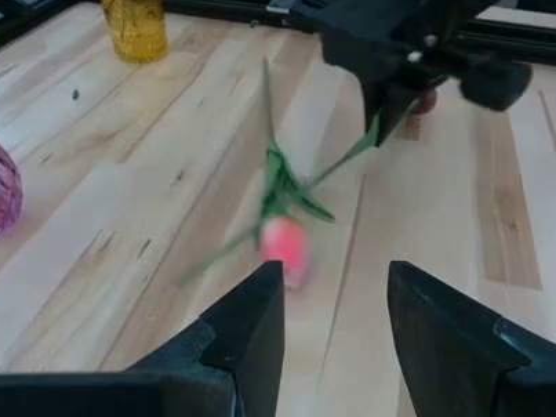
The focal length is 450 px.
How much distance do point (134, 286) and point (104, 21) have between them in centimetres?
45.1

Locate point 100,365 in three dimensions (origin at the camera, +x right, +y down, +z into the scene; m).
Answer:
(-0.099, 0.088, 0.253)

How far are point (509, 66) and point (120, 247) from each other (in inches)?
11.44

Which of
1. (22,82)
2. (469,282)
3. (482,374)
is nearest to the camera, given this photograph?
(482,374)

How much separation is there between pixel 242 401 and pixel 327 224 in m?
0.276

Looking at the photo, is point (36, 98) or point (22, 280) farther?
point (36, 98)

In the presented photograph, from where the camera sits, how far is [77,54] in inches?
20.88

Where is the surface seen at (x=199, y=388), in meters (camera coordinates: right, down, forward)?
(-0.008, 0.018, 0.045)

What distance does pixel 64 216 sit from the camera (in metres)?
0.337

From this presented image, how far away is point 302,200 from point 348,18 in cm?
14.0

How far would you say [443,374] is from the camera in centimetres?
7.4

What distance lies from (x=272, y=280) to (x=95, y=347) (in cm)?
20.8

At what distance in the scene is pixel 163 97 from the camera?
0.462 m

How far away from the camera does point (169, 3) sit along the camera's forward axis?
2.038 feet

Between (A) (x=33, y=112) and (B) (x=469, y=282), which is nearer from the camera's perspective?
(B) (x=469, y=282)

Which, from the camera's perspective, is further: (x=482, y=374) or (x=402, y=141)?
(x=402, y=141)

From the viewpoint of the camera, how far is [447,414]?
0.073 metres

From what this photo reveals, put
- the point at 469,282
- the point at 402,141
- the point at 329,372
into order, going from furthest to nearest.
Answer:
the point at 402,141
the point at 469,282
the point at 329,372

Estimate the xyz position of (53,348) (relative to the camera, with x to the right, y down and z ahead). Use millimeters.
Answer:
(-129, 80, 260)

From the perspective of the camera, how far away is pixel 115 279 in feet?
0.973

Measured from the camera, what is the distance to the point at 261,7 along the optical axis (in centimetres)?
60.0

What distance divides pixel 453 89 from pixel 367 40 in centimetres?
27.7

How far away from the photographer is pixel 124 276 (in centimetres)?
29.8
